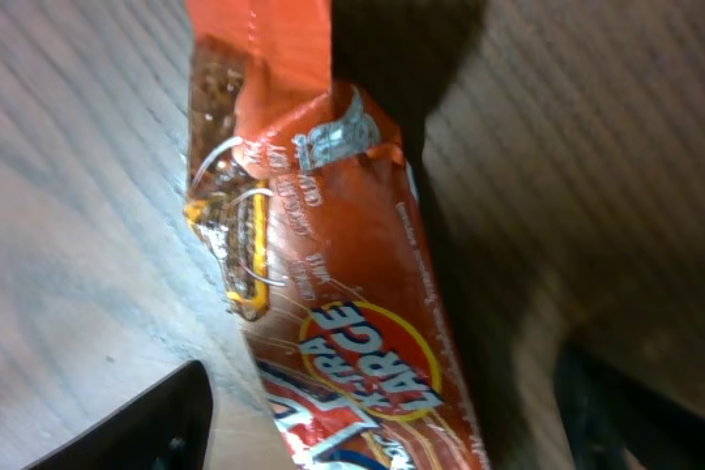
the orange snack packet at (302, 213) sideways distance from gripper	Left: 1 cm
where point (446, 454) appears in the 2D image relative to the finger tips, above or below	Below
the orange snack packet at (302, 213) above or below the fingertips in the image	Above
